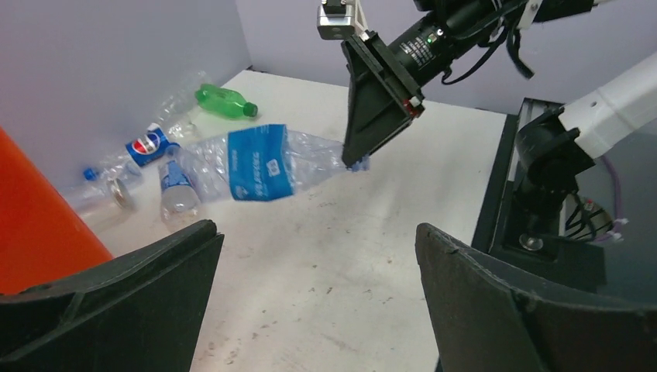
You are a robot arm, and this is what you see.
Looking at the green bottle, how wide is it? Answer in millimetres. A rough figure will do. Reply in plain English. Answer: The estimated width of the green bottle is 59mm.
